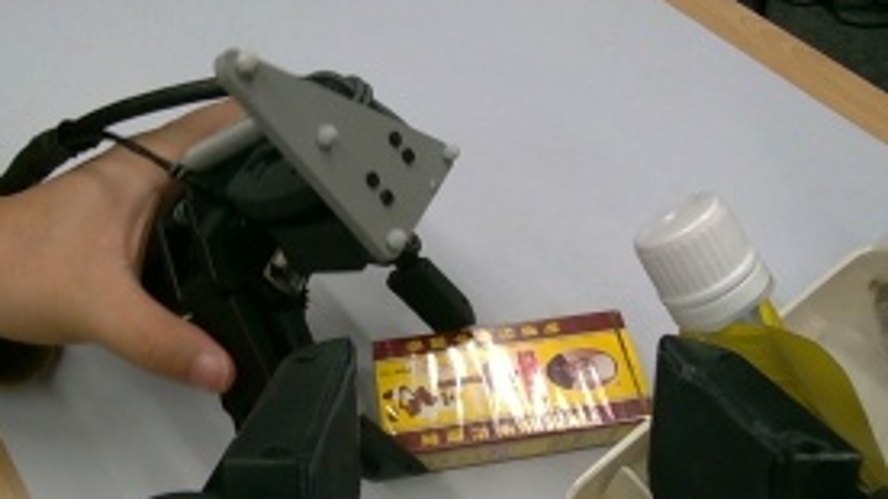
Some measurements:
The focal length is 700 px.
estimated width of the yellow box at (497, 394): 62 millimetres
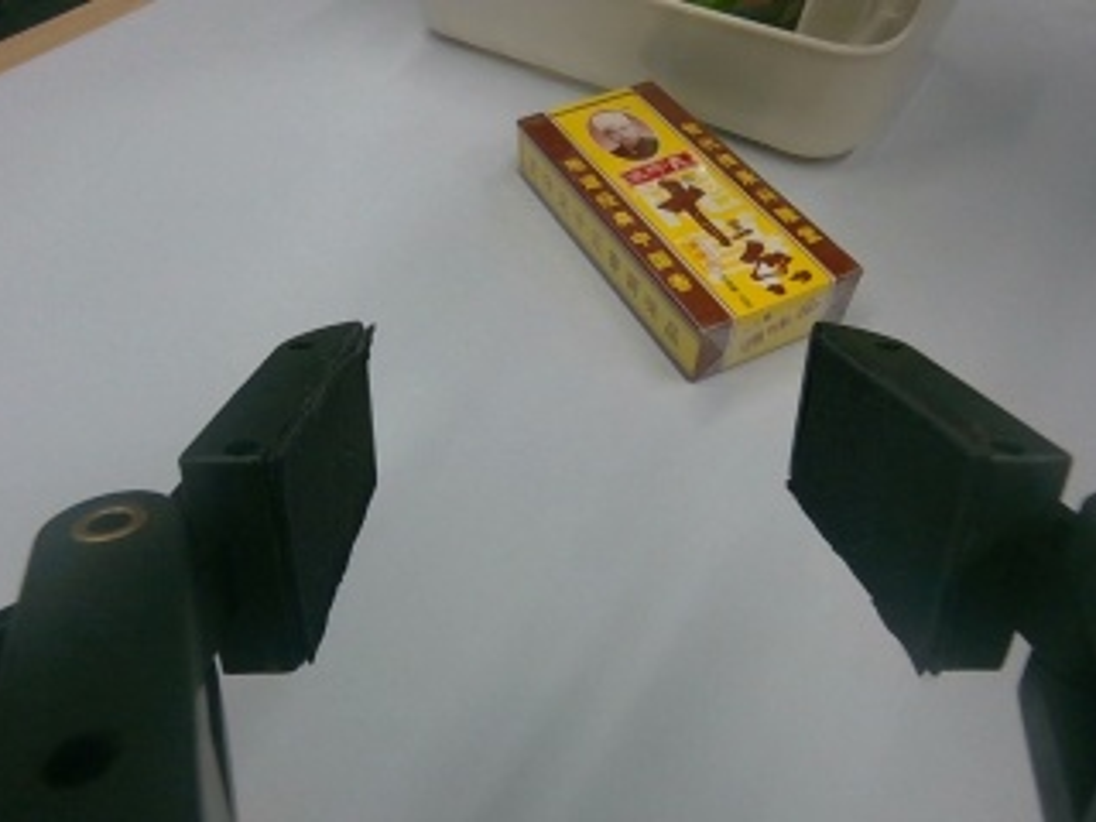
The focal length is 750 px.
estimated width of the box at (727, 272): 64 millimetres
